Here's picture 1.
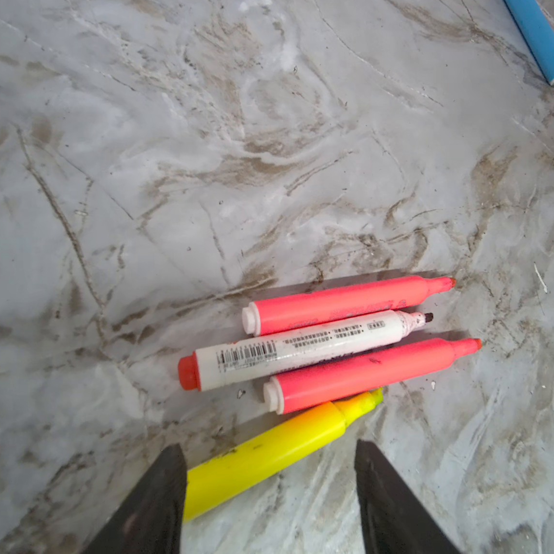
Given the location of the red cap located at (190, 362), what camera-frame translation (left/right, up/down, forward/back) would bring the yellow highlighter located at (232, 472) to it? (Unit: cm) left: 1.8 cm / up: 4.0 cm / forward: 0.5 cm
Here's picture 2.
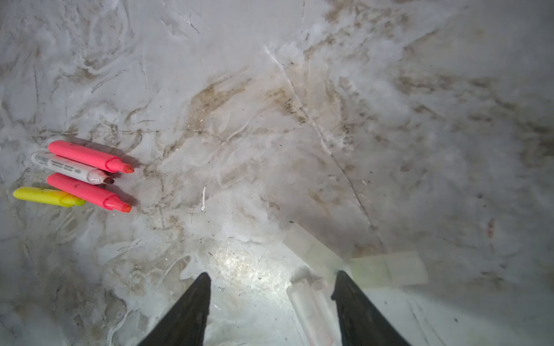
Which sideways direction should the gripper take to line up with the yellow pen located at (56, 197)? left
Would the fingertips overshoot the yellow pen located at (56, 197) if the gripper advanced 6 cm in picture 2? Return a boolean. false
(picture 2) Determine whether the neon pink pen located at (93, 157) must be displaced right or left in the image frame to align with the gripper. right
